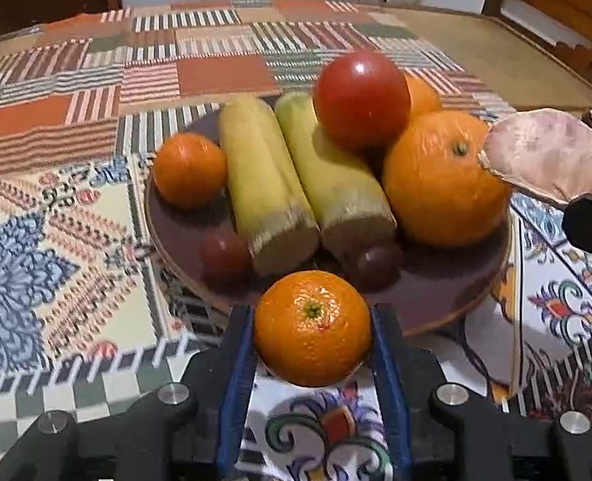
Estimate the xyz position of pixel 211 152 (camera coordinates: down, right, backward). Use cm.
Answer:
(-4.2, -4.1, -19.4)

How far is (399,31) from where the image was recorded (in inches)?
41.02

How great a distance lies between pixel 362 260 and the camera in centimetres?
18.1

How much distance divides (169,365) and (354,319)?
9.3 cm

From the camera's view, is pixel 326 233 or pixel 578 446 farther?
pixel 326 233

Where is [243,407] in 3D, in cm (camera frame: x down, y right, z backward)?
(3.9, -1.2, -9.0)

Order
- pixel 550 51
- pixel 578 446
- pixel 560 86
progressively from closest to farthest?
pixel 578 446 → pixel 560 86 → pixel 550 51

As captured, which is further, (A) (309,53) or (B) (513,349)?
(A) (309,53)

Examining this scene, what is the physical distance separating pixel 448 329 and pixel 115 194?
0.201 meters

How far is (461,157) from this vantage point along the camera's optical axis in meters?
0.169

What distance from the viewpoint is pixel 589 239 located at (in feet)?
0.354

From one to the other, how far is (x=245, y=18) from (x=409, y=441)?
1125mm

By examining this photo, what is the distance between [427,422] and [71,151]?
2.040ft

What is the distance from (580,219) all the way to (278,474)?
5.37 inches

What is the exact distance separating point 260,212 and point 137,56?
2.616 feet

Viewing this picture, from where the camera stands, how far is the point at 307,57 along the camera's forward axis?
831 millimetres

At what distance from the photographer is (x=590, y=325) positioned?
0.613 feet

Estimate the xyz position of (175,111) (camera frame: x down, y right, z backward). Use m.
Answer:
(-0.211, -0.202, -0.640)

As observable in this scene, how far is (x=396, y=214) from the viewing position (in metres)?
0.188

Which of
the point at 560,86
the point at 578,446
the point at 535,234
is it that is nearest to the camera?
the point at 578,446

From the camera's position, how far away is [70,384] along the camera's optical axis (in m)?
0.150

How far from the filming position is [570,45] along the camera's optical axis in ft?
3.609

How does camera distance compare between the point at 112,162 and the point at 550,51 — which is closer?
the point at 112,162
